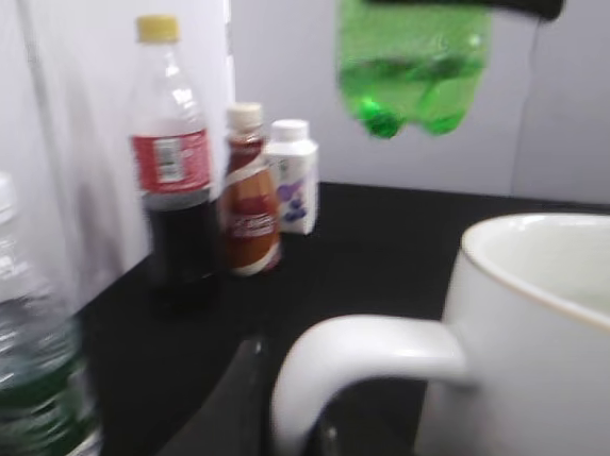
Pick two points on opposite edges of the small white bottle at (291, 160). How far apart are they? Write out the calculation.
Physical size ≈ 11.7 cm
Edge pixels: (291, 119), (291, 233)
Size in the image = 233 - 119 = 114 px
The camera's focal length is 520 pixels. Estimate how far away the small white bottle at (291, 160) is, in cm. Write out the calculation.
Depth = focal length · physical size / size in the image = 520 · 11.7 / 114 = 53.4 cm
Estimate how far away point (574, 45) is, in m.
0.563
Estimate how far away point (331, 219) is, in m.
0.585
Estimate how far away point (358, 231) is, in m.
0.552
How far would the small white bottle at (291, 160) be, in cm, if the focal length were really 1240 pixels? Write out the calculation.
Depth = focal length · physical size / size in the image = 1240 · 11.7 / 114 = 127.3 cm
